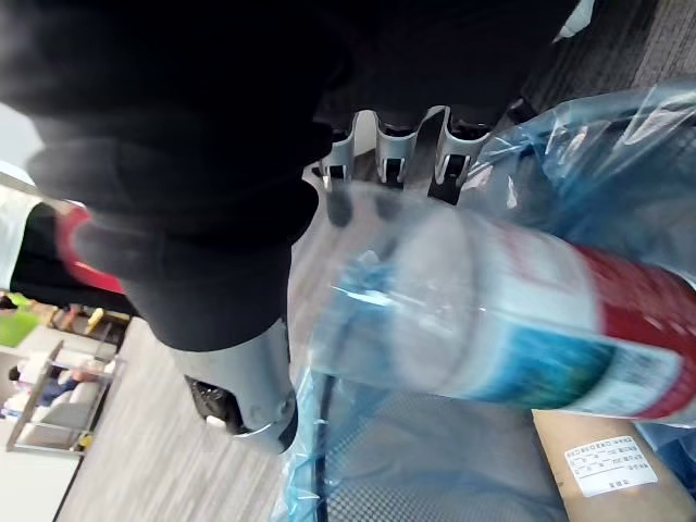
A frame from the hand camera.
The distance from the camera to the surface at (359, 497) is 177 mm.
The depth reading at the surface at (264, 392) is 88 mm.
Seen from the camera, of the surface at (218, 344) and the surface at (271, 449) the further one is the surface at (271, 449).
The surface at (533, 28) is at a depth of 63 mm.
